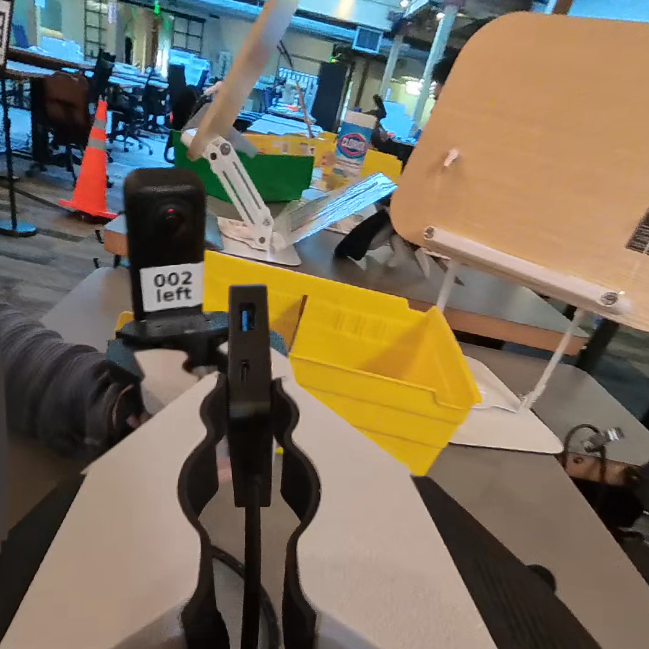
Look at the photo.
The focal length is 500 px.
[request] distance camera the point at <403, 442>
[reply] about 41.0 cm
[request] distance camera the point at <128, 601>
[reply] about 6.2 cm
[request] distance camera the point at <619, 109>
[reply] about 55.1 cm
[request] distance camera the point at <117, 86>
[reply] about 523.9 cm
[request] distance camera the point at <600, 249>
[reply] about 53.5 cm
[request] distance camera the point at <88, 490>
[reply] about 8.2 cm
